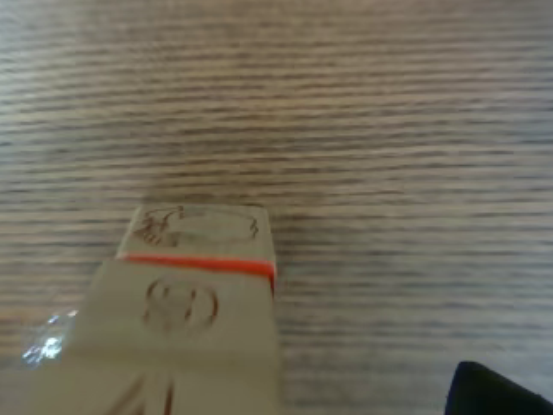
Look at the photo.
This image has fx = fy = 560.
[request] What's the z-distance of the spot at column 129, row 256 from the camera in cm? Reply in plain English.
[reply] The estimated depth of the spot at column 129, row 256 from the camera is 9.9 cm.
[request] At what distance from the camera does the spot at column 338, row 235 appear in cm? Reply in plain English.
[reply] In this image, the depth of the spot at column 338, row 235 is roughly 13.4 cm.
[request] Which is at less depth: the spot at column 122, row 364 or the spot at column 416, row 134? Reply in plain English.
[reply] Between the spot at column 122, row 364 and the spot at column 416, row 134, the one that comes first in depth is the spot at column 122, row 364.
